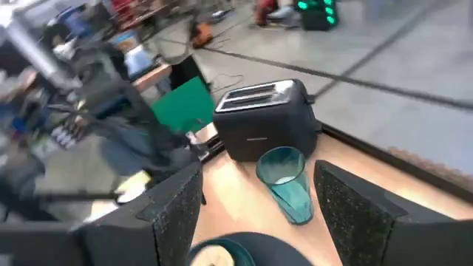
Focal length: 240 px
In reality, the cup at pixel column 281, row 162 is 72 millimetres wide.
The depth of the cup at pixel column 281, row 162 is 462 millimetres.
